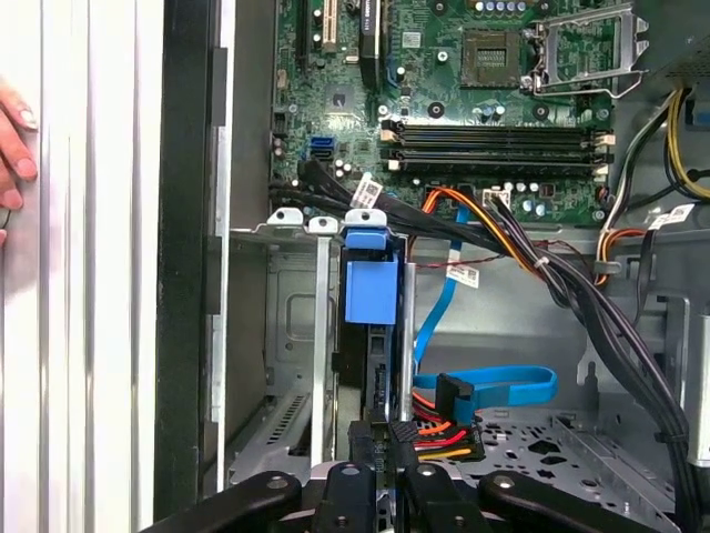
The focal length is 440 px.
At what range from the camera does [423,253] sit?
287 mm

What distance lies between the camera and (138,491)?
1.190 feet

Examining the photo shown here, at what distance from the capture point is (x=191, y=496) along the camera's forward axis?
176 mm

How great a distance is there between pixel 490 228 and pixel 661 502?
0.17 m

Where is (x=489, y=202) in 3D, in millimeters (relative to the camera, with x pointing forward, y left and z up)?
(293, -91, 47)

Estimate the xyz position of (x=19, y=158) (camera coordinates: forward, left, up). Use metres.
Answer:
(0.350, 0.269, 0.092)

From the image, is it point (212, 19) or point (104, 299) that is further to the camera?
point (104, 299)

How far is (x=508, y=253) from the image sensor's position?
0.27m

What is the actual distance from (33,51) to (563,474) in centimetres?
50.2

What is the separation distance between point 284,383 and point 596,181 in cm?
27.8

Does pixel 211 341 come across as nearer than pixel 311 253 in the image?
Yes

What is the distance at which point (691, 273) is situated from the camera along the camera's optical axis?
229mm

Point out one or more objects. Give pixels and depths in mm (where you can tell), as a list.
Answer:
- case wall [190, 279]: 174 mm
- disk [368, 334]: 192 mm
- drive cage [291, 322]: 346 mm
- blue data cable [488, 383]
- motherboard [444, 67]: 322 mm

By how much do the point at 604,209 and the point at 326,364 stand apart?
24.1 centimetres

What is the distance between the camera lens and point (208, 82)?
17.4cm

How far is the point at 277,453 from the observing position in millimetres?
227

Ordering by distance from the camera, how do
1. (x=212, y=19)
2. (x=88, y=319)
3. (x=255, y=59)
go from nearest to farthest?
(x=212, y=19) < (x=255, y=59) < (x=88, y=319)

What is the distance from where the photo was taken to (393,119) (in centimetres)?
32.4
